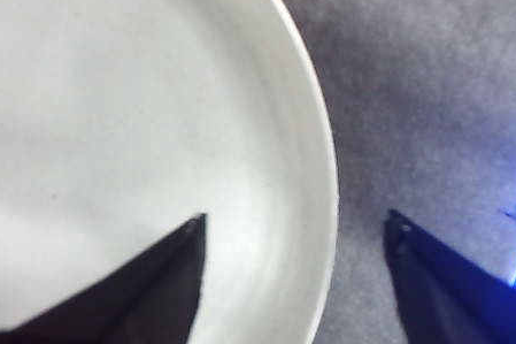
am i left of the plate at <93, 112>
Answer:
no
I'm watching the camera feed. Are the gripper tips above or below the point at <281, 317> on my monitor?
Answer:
The gripper tips appear above the point at <281, 317> in the photo.
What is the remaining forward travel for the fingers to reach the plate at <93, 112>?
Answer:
It's 5.1 centimetres.
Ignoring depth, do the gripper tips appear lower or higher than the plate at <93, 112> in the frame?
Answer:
The gripper tips are lower in the frame.
